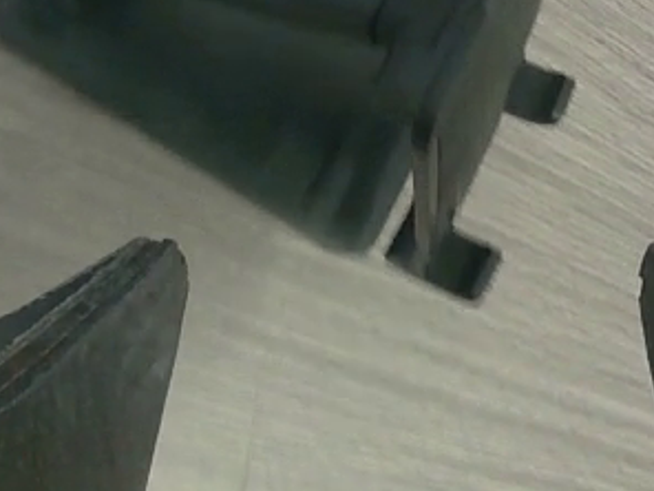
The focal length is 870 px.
the spot at [518, 96] observed depth (centimeters): 22.5
3D distance between the spot at [635, 111] and the spot at [188, 410] (centimeters): 18.6
range to the spot at [635, 111] (centimeters): 30.4
depth at the spot at [188, 410] (centimeters): 23.4
the spot at [378, 410] to the spot at [445, 100] depth separation (centimeters): 11.4
the spot at [577, 372] depth from viewpoint (centimeters): 29.4
depth of the spot at [425, 262] (centimeters): 21.6
